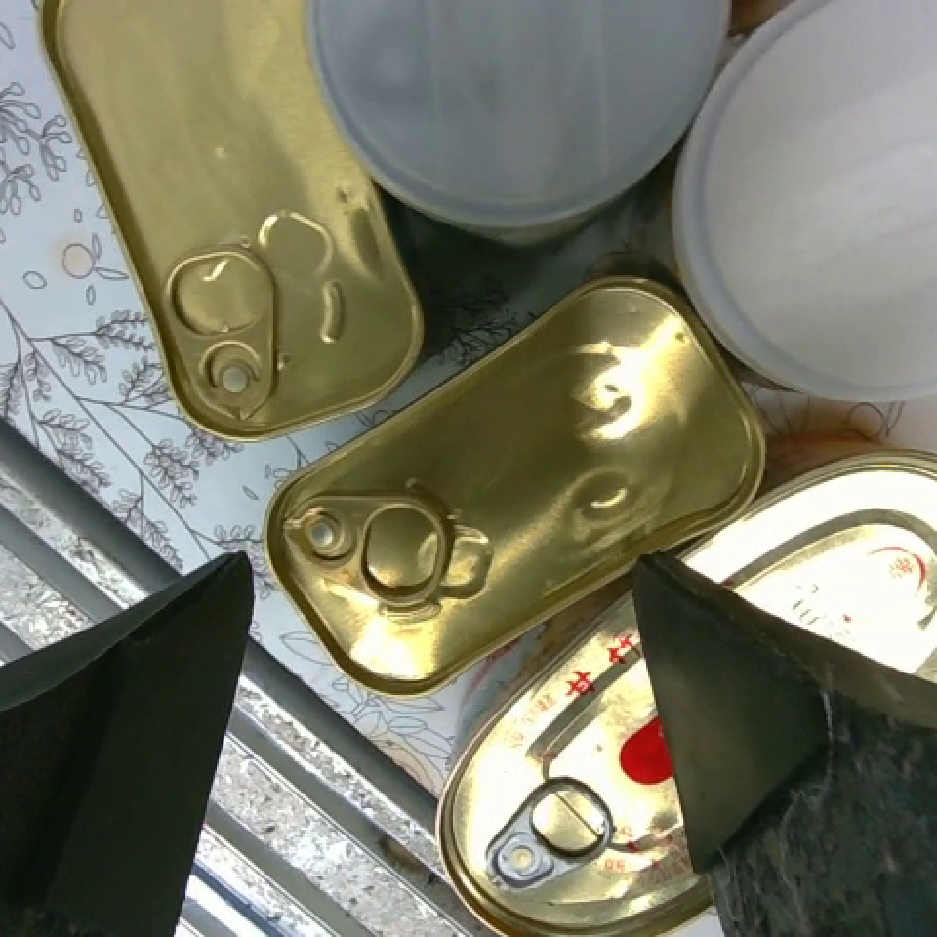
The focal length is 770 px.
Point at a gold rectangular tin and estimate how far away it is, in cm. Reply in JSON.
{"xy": [600, 440], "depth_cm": 15.4}
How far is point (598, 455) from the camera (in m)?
0.155
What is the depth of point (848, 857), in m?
0.071
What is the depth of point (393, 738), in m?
0.222
